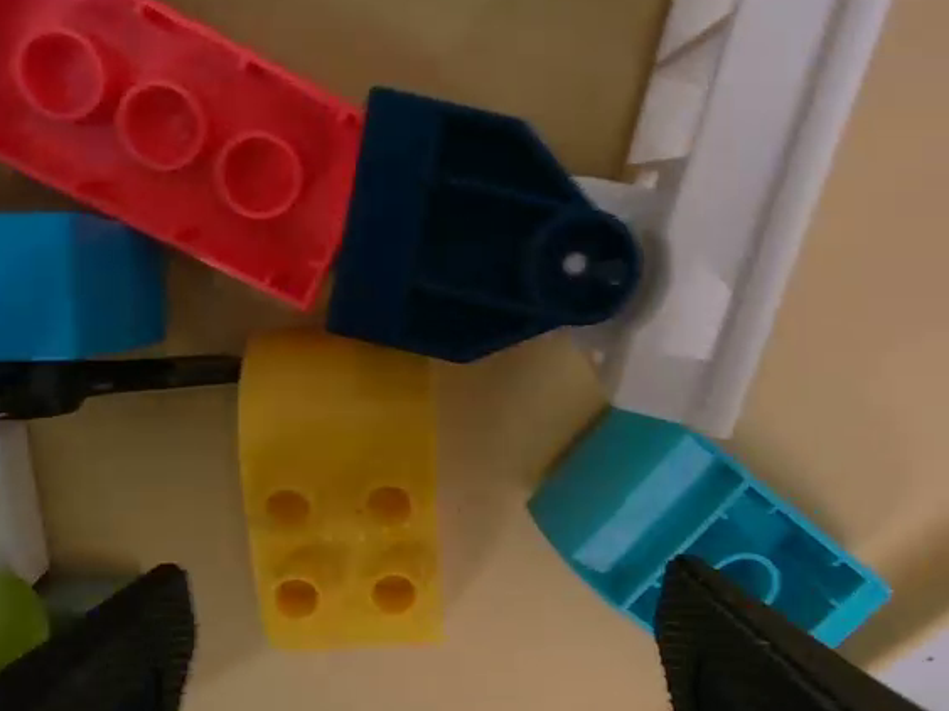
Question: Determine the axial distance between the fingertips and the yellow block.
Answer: 1.6 cm

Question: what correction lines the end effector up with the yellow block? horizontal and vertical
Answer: left: 1.3 cm, up: 0.4 cm

